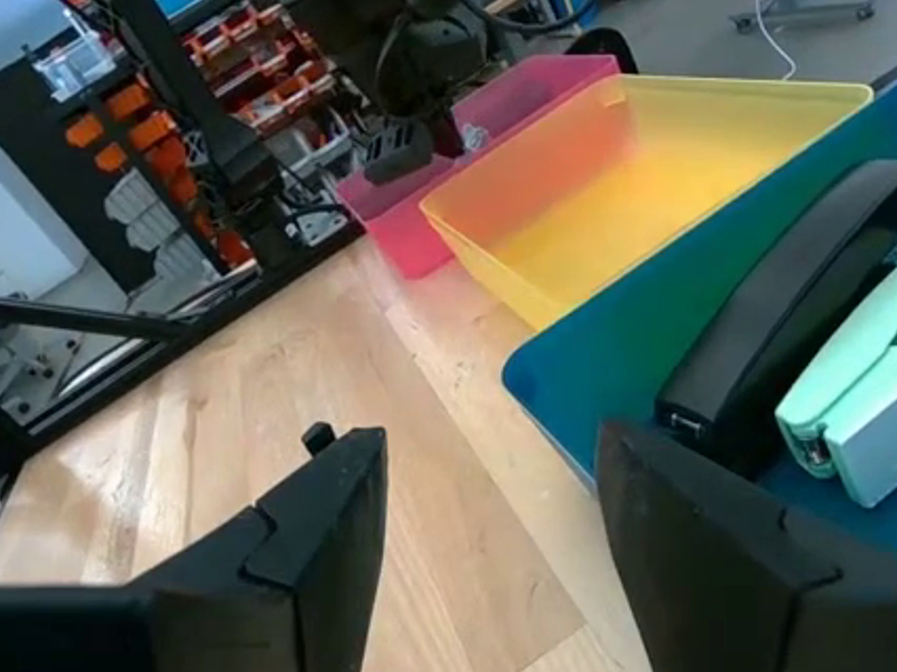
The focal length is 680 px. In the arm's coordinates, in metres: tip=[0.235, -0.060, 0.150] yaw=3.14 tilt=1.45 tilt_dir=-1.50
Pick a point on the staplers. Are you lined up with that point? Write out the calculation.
Staplers: pixel (885, 336)
Where the gripper would land, going straight down: below the image
Gap right in the image ~ 0.111 m
Gap up in the image ~ 0.128 m
Image right, in the arm's axes = (cos(yaw), sin(yaw)) = (cos(3.14), sin(3.14)) = (-1.000, 0.002)
Image up, in the arm's axes = (-sin(yaw), cos(yaw)) = (-0.002, -1.000)
Move = gap right * image right + gap up * image up = 0.111 * (-1.000, 0.002) + 0.128 * (-0.002, -1.000) = (-0.111, -0.128) m
New position = tip + move = (0.235, -0.060) + (-0.111, -0.128) = (0.124, -0.188) m
Length of the move = sqrt((-0.111)**2 + (-0.128)**2) = 0.169 m
Lined up (within 0.02 m)? 0.169 >= 0.02, so no
